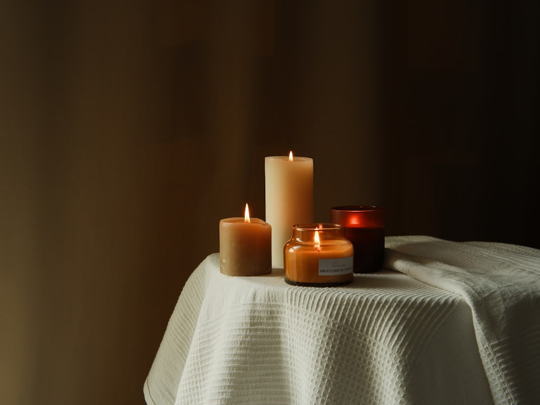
### Need the farther of the spot at (33, 28) and the amber glass jar candle at (318, 256) from the camera. Tell me briefly.
The more distant is the spot at (33, 28).

### The white label on jar is how far from the camera? [meters] Round it. Tell me briefly.
The white label on jar sits about 1.2 m away.

### Along the viewing direction, how far away is the dark red glass candle holder? [meters] Round it. Tell me briefly.
About 1.3 m from the camera.

### If I'm looking through this camera, how far away is the beige pillar candle at (287, 198)? [meters] Round it. Tell me briefly.
That's 1.4 m.

### Quick one: depth of the spot at (301, 232)? [meters] Round it. Tell me briefly.
The camera is 1.2 m from the spot at (301, 232).

### Does the spot at (302, 263) sit beyond the 2.7 m mark from the camera?
nope

### So how far away from us is the spot at (214, 335) in this picture? [meters] Round it. Tell me briefly.
Approximately 1.3 m.

### How far is the white label on jar at (335, 266) to the spot at (214, 335)? [meters] Round it. Tell me briefly.
Approximately 0.2 m.

